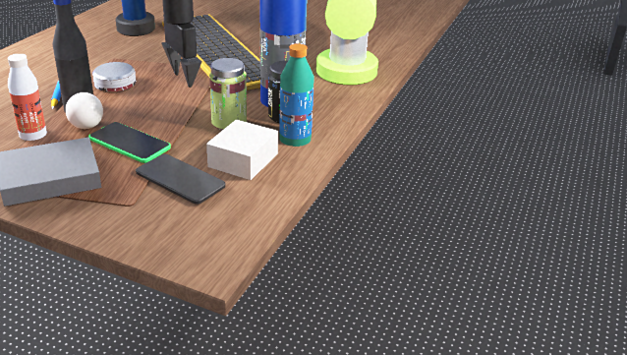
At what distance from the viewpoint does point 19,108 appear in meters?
1.141

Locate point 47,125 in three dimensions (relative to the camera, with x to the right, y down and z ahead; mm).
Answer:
(-499, -98, 1225)

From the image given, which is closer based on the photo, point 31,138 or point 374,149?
point 31,138

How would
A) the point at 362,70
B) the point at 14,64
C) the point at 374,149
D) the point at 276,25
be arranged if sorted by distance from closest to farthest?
1. the point at 14,64
2. the point at 276,25
3. the point at 362,70
4. the point at 374,149

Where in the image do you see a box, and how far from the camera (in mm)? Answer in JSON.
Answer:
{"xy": [47, 171], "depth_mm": 1040}

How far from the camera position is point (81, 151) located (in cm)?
109.3

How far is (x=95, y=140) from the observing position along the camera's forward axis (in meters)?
1.174

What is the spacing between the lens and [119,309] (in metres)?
1.967

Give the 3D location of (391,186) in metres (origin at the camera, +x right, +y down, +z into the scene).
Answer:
(0.299, 0.034, 2.580)

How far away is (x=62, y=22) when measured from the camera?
1172mm

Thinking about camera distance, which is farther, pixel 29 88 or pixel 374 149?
pixel 374 149

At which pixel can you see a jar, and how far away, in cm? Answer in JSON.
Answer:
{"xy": [227, 91], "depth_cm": 118.8}

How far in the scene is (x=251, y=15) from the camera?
1767 mm

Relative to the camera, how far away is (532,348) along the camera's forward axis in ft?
6.311

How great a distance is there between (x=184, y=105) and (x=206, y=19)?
454mm

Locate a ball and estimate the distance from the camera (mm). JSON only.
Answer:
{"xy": [84, 110], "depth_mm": 1176}

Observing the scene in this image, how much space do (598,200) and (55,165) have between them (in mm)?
2119

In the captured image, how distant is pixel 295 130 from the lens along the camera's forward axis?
118.4 centimetres

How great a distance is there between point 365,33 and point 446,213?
1.218 m

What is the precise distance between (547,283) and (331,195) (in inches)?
31.76

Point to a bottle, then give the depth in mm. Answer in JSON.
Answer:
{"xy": [296, 98], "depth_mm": 1150}
